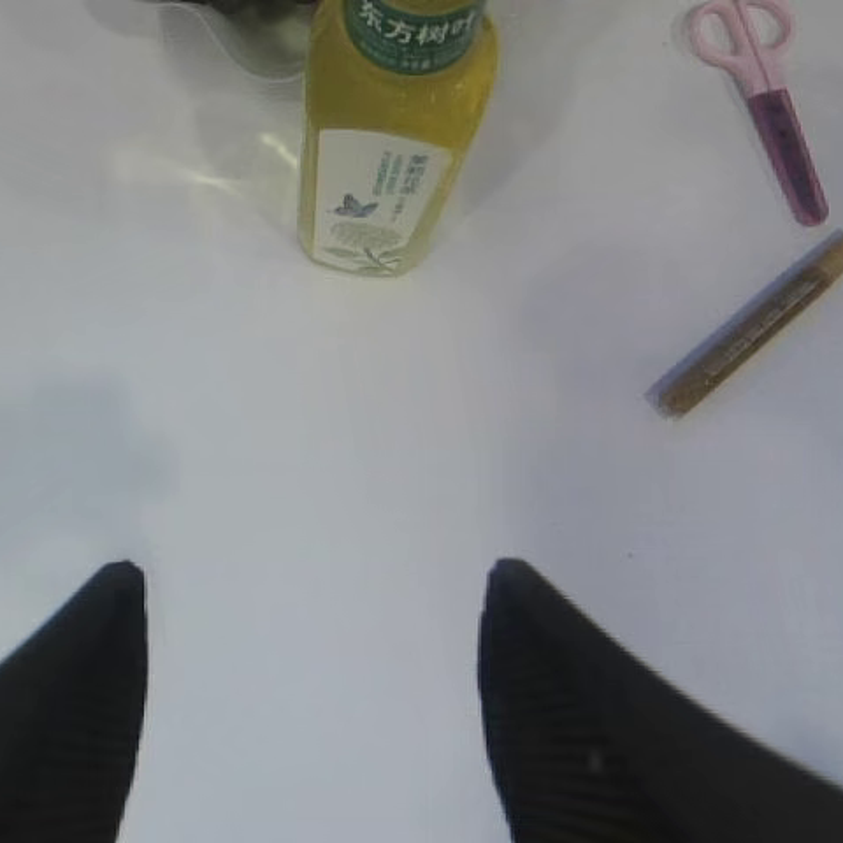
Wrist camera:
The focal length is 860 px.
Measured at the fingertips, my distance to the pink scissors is 409 millimetres.
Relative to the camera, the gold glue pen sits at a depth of 378 millimetres.
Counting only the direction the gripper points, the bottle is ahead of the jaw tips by 166 millimetres.
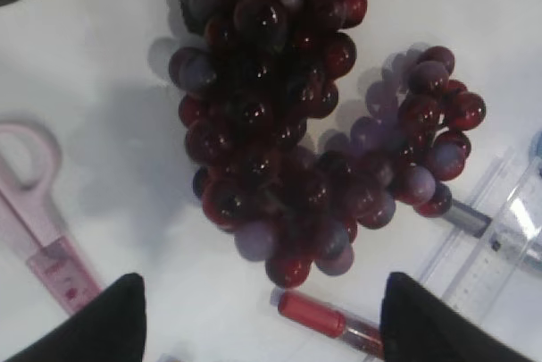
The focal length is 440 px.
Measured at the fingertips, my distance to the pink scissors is 120 millimetres.
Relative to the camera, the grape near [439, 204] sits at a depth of 210 millimetres.
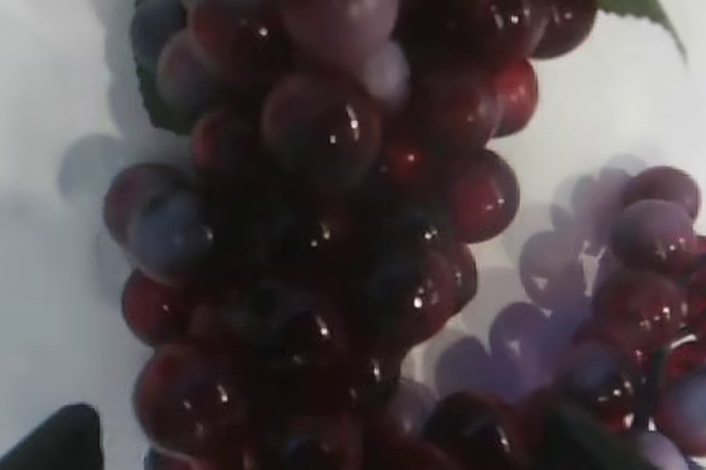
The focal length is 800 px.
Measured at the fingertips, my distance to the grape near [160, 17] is 89 millimetres.
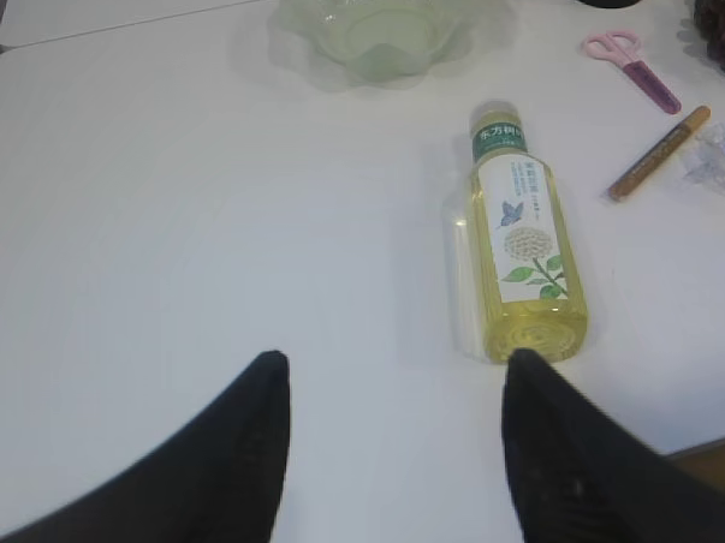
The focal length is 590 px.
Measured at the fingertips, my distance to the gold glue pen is 443 millimetres.
